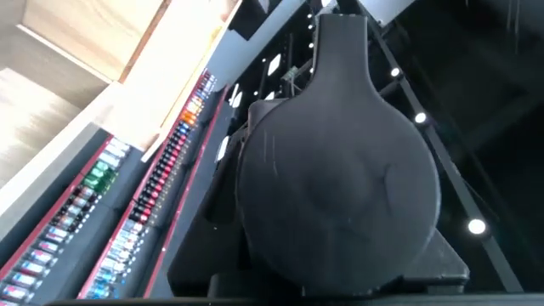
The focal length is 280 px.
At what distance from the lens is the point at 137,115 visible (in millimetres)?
835

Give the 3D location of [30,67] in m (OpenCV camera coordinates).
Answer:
(-0.585, -0.203, 0.666)

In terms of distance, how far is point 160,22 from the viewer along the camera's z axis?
63.9 cm

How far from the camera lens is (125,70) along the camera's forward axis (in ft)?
2.370

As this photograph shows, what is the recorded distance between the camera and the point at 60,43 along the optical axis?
26.35 inches

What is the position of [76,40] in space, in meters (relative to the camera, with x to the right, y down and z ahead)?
(-0.478, -0.272, 0.672)

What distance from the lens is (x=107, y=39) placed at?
671 millimetres

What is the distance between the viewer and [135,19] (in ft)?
2.100

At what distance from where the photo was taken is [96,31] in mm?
660

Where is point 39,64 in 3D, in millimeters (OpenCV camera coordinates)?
(-583, -220, 690)

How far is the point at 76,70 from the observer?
0.712 meters

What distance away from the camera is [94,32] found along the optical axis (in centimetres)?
66.2
